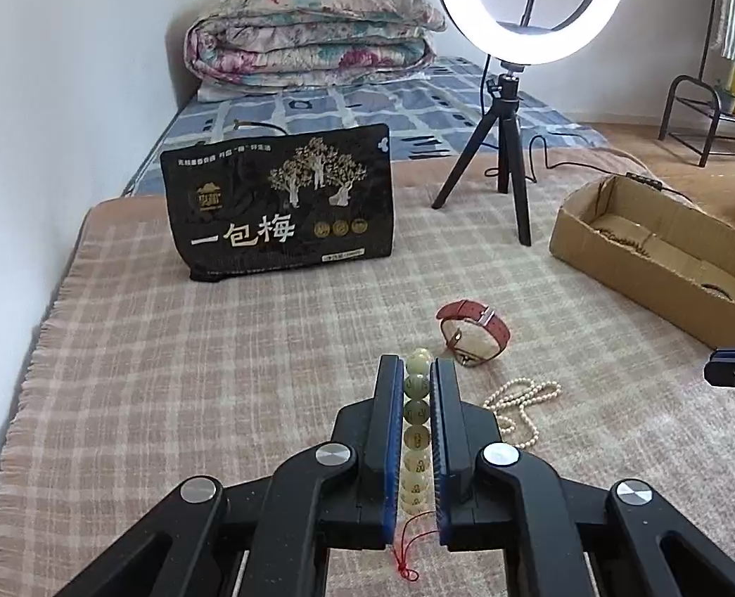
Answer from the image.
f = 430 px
[request] Estimate the camera's range to the folded quilt near (307, 27).
[reply] 1.017m.
[request] Checking: how far is the spot at pixel (729, 107) from my camera right now?
[reply] Maybe 1.424m.
[request] From the camera's point of view, is the spot at pixel (197, 103) more than 2m away?
[reply] No
[request] Distance, the folded quilt near (307, 27) to the spot at pixel (245, 183)?
[reply] Looks like 0.865m.
[request] Checking: how far is the spot at pixel (670, 185) from the spot at pixel (176, 98)?
[reply] They're about 1.778m apart.
[request] the spot at pixel (385, 583) further than 0.5m from cam
[reply] No
[request] The spot at pixel (179, 580) nearer to the lens than the spot at pixel (176, 98)?
[reply] Yes
[request] From where this photo was taken, how far away is the spot at pixel (245, 183)?
[reply] Close to 0.417m.
